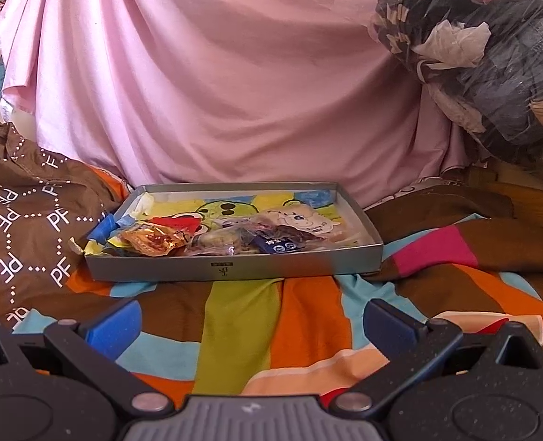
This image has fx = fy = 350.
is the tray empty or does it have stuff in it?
it has several packaged items in it.
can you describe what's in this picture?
a grey tray of packaged items sits on a colourful patterned cloth, with pink fabric draped behind it and a black gripper with blue pads in front.
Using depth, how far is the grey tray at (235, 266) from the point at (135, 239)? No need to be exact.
I'd say 11 centimetres.
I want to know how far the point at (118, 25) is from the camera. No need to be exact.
It's roughly 56 centimetres from the lens.
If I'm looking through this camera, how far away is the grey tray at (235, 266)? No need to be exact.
About 37 centimetres from the camera.
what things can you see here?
a tray, wrapped snacks, colourful patterned fabric, pink cloth, gripper
